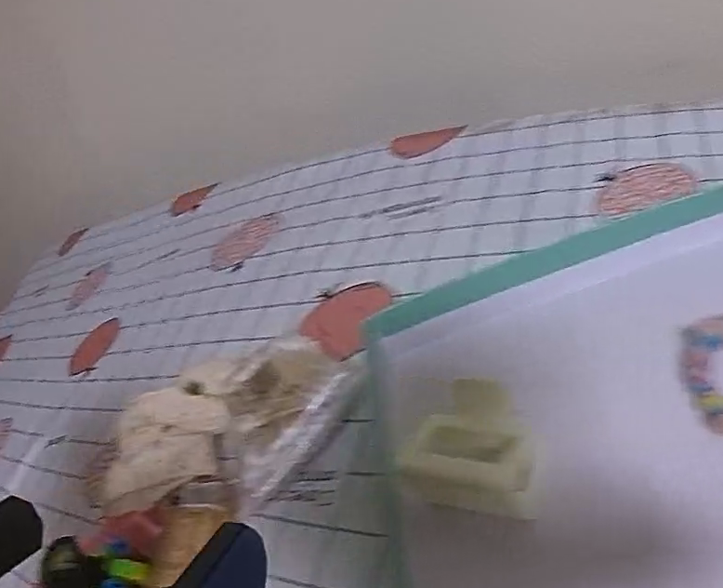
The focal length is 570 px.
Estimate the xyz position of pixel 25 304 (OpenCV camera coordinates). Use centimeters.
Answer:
(-48.5, 0.0, 71.8)

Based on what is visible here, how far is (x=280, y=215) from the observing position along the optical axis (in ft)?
1.620

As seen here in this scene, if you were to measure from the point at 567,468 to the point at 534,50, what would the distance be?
1.212 feet

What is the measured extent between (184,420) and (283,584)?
104 millimetres

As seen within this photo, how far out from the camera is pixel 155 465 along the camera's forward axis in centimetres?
27.8

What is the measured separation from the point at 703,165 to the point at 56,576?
16.67 inches

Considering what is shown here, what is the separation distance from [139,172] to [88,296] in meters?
0.224

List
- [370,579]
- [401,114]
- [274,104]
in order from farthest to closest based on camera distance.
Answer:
[274,104] > [401,114] > [370,579]

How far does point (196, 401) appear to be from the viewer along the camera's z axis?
0.300 meters

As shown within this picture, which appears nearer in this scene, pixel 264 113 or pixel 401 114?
pixel 401 114

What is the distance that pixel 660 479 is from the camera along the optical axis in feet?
0.615

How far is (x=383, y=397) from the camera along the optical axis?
26.2 centimetres

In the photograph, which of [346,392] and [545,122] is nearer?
[346,392]

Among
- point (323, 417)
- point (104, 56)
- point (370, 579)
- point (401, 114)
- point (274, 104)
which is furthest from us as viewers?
point (104, 56)

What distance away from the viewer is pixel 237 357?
35.2 cm

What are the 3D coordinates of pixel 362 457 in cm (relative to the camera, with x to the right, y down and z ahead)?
(-0.1, 7.8, 26.8)

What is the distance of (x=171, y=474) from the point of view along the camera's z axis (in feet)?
0.908

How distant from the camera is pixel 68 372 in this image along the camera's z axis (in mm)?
492

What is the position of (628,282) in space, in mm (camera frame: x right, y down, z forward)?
(132, -8, 264)

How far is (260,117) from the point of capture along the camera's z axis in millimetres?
604

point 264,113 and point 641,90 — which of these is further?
point 264,113

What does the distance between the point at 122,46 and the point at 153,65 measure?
57 mm

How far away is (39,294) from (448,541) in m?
0.702
